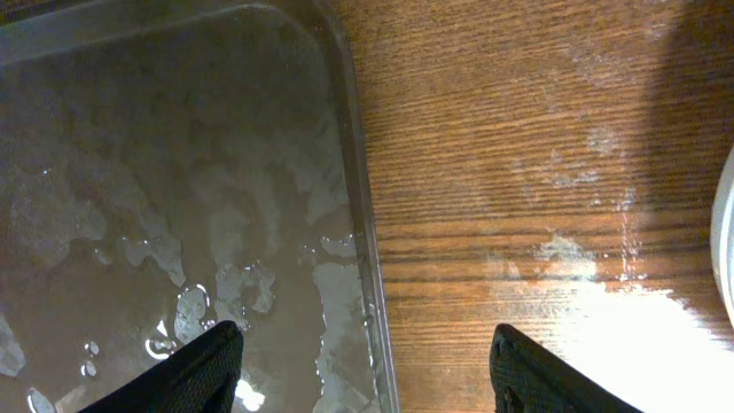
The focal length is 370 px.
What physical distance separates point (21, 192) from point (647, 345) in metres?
0.32

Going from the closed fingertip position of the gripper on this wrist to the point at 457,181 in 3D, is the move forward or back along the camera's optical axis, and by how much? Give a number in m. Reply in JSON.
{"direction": "forward", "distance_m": 0.060}

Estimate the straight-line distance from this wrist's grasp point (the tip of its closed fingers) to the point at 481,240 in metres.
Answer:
0.08

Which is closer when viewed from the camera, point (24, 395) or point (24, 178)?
point (24, 178)

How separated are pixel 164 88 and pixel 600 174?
19.4 centimetres

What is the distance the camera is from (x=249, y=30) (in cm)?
16.0

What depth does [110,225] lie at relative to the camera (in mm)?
200

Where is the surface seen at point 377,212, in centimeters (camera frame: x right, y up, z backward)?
(0.6, -0.3, -16.6)

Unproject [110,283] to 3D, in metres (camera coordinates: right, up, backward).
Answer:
(-0.143, -0.045, -0.209)

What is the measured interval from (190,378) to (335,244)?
0.11 metres

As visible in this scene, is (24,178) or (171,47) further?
(24,178)

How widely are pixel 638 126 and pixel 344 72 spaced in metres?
0.11

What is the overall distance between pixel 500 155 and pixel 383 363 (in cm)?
11.2

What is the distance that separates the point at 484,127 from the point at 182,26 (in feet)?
0.46

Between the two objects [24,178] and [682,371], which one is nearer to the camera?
[682,371]

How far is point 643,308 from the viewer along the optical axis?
0.15 meters

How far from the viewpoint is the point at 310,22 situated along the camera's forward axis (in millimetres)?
154

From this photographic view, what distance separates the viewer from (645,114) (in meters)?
0.14

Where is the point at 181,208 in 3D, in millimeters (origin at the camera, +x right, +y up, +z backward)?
(-92, -2, -187)

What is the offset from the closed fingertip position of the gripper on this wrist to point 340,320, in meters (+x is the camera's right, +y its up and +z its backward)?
(-0.011, -0.021, -0.086)

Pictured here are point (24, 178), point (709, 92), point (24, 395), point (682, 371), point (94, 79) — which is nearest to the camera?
point (709, 92)

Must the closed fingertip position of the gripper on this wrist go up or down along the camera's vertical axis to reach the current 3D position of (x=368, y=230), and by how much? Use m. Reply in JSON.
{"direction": "up", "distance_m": 0.024}

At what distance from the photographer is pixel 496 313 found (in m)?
0.16

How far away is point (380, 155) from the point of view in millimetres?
160

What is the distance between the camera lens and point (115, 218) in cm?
19.8

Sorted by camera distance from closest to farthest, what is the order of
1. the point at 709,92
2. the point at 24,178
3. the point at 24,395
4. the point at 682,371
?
the point at 709,92, the point at 682,371, the point at 24,178, the point at 24,395

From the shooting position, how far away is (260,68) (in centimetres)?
16.2
